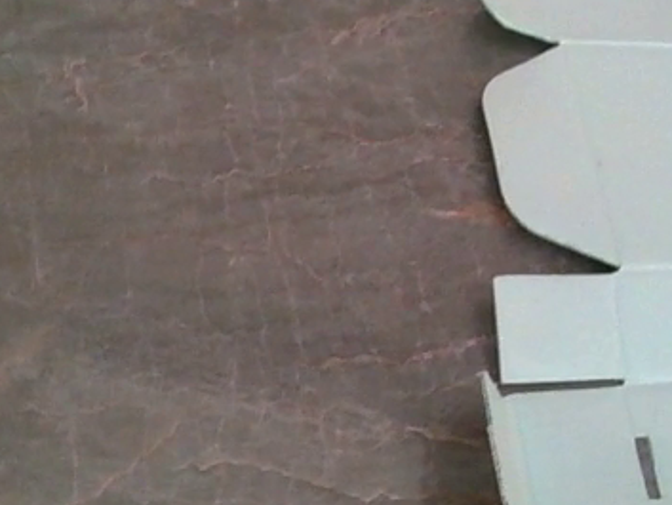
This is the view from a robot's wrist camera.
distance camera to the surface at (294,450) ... 226 mm
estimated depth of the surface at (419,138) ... 281 mm
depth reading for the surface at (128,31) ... 287 mm
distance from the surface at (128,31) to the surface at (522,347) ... 185 mm
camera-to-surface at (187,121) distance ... 273 mm
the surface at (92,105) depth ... 271 mm
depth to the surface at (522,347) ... 246 mm
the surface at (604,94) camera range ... 300 mm
